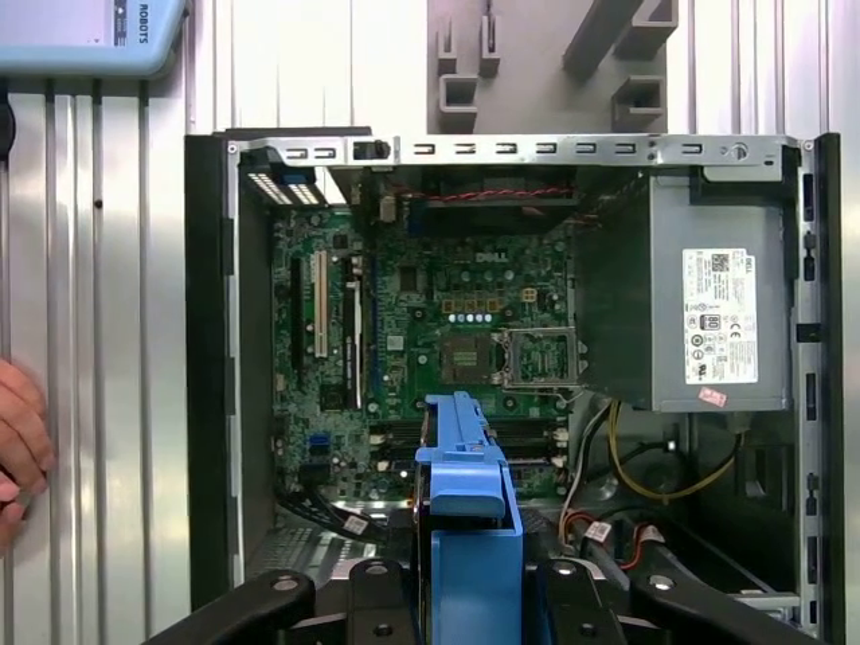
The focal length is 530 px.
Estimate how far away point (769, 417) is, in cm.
32.1
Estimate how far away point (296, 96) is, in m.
0.46
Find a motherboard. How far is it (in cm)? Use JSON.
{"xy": [393, 316], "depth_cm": 44.5}
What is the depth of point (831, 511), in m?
0.29
